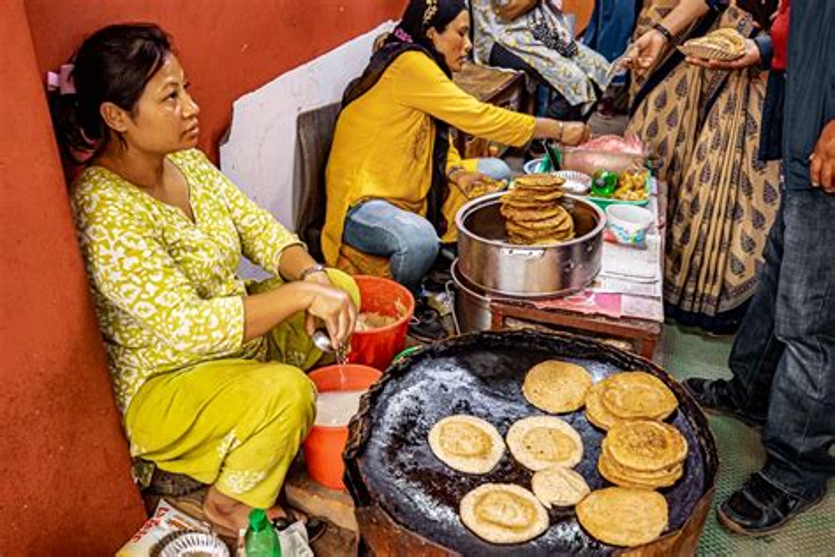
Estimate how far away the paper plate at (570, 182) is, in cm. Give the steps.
Opposite edges: (553, 173), (592, 181)
Actual size ≈ 19.9 cm
Size in pixels = sqrt((592 - 553)^2 + (181 - 173)^2) = 40 px
Focal length ≈ 740 px
Distance = focal length * actual size / size in pixels = 740 * 19.9 / 40 = 368.1 cm
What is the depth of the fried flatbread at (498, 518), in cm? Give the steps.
Opposite edges: (459, 513), (548, 513)
Actual size ≈ 22.0 cm
Size in pixels = 548 - 459 = 89 px
Distance = focal length * actual size / size in pixels = 740 * 22.0 / 89 = 182.9 cm
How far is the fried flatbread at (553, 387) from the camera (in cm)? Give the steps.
Opposite edges: (522, 384), (593, 384)
Actual size ≈ 21.1 cm
Size in pixels = 593 - 522 = 71 px
Distance = focal length * actual size / size in pixels = 740 * 21.1 / 71 = 219.9 cm
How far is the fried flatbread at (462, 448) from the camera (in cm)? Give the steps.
Opposite edges: (428, 443), (505, 443)
Actual size ≈ 21.0 cm
Size in pixels = 505 - 428 = 77 px
Distance = focal length * actual size / size in pixels = 740 * 21.0 / 77 = 201.8 cm
